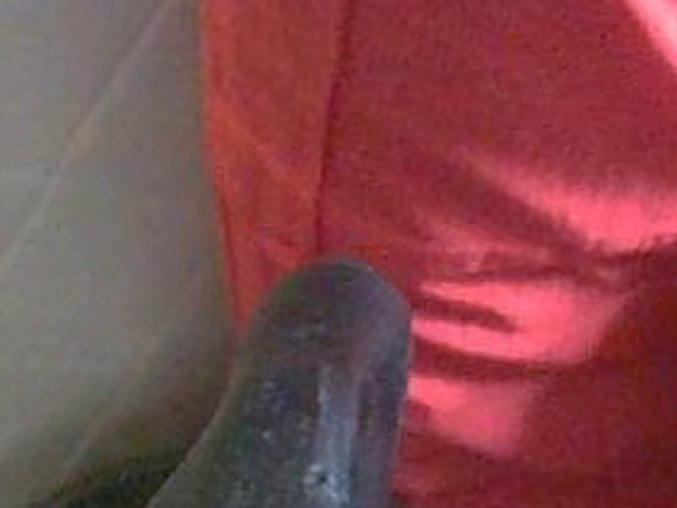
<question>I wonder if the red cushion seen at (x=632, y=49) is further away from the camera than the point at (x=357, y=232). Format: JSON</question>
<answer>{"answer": false}</answer>
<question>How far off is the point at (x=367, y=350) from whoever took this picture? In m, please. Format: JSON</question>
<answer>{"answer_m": 0.078}</answer>
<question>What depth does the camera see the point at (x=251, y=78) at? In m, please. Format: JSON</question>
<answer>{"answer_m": 0.307}</answer>
